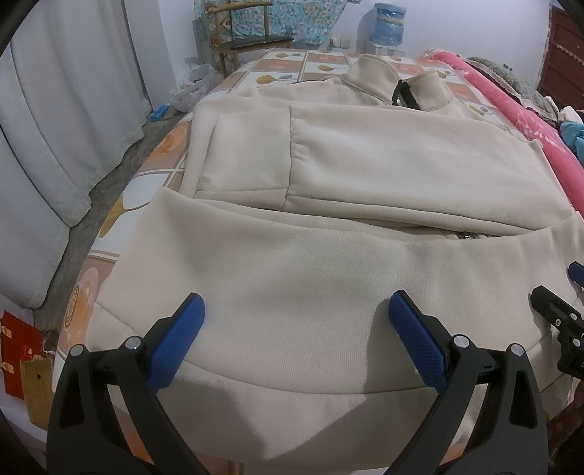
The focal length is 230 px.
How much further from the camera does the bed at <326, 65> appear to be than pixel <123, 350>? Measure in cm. Just about 32.6 centimetres.
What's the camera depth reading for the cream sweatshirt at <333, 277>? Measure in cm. I'd say 12.5 centimetres.
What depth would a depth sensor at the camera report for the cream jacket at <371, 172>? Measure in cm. Its depth is about 15.6 centimetres.
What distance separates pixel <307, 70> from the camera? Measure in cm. It's 35.7 centimetres away.
